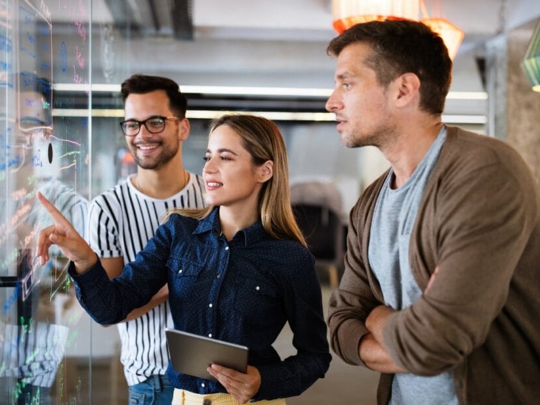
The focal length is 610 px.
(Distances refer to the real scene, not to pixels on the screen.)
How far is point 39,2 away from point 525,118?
17.5 feet

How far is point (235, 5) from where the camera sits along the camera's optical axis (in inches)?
238

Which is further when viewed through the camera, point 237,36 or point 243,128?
point 237,36

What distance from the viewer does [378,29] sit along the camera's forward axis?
4.97 feet

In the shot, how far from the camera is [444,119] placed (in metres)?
6.89

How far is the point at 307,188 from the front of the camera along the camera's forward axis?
6.79 meters

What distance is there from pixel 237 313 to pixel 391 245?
473mm

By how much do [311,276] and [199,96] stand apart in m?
4.99

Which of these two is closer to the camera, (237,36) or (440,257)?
(440,257)

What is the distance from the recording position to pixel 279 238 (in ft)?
6.02

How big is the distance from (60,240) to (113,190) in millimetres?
739

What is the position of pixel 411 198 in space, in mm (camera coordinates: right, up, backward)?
(337, 9, -1480)

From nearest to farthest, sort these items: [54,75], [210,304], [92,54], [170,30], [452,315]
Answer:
[452,315]
[210,304]
[54,75]
[92,54]
[170,30]

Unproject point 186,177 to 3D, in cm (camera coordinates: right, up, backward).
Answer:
(-33, 10, -244)

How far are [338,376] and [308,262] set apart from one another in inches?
136

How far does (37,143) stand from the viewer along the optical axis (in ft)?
6.21

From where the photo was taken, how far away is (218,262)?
1756 mm

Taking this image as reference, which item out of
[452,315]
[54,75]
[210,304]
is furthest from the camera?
[54,75]

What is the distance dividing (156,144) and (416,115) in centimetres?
109

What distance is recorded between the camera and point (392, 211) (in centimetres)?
153

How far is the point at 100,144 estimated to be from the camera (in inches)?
182

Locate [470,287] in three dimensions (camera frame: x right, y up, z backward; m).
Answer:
(0.40, -0.17, -1.25)

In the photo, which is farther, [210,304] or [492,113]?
[492,113]
